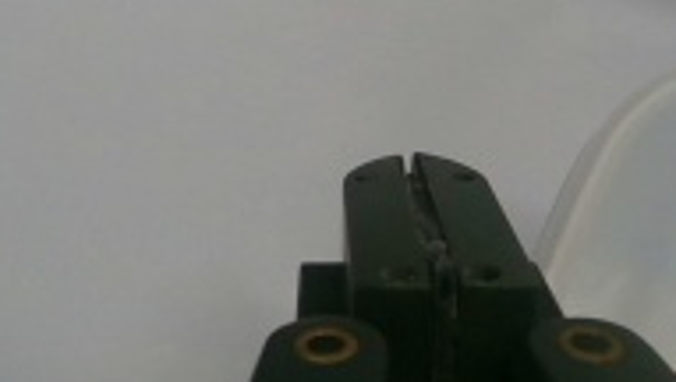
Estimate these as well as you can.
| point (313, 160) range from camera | 18.2cm |
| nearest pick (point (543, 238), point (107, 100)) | point (543, 238) |
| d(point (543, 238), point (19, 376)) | 11.8cm |
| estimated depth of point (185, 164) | 18.5cm |
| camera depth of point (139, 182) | 18.5cm |
